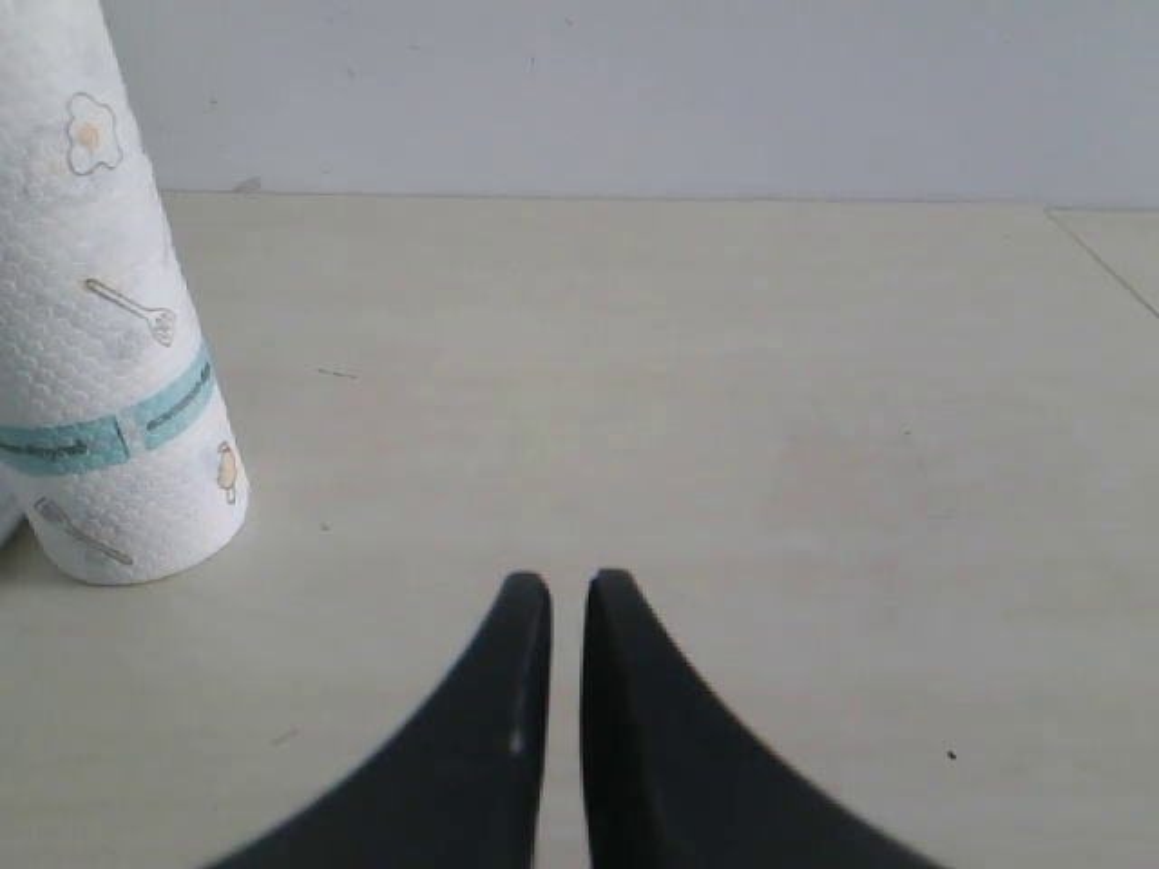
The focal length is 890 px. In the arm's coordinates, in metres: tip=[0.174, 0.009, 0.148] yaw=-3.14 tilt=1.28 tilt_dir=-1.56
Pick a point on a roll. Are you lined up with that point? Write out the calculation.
Roll: pixel (111, 381)
Going straight down, the gripper lands: below the image
Error right in the image: about -0.158 m
Error up in the image: about 0.170 m
Image right, in the arm's axes = (cos(yaw), sin(yaw)) = (cos(-3.14), sin(-3.14)) = (-1.000, -0.002)
Image up, in the arm's axes = (-sin(yaw), cos(yaw)) = (0.002, -1.000)
Move = error right * image right + error up * image up = -0.158 * (-1.000, -0.002) + 0.170 * (0.002, -1.000) = (0.158, -0.170) m
Goal = tip + move = (0.174, 0.009) + (0.158, -0.170) = (0.332, -0.161) m
Length of the move = sqrt(0.158^2 + (-0.170)^2) = 0.232 m
Lined up (within 0.02 m)? 0.232 >= 0.02, so no
